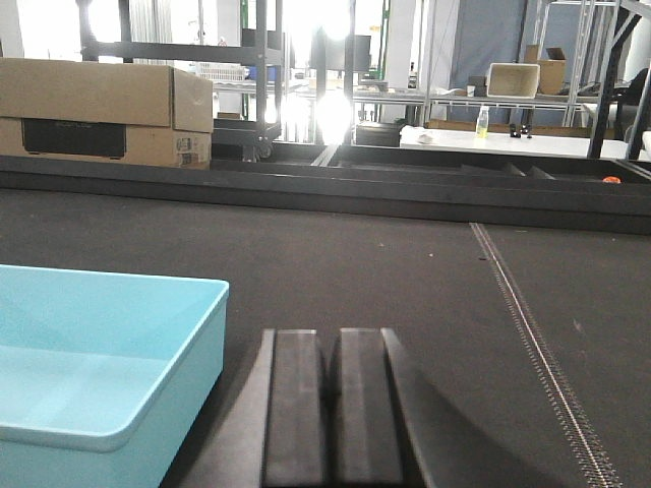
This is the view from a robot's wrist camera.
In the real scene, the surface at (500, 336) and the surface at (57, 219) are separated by 82 cm, point to point.
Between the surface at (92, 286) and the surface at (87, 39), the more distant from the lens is the surface at (87, 39).
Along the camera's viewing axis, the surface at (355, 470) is 8 cm out.
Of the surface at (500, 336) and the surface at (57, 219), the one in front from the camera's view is the surface at (500, 336).
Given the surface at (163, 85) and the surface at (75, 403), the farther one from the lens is the surface at (163, 85).
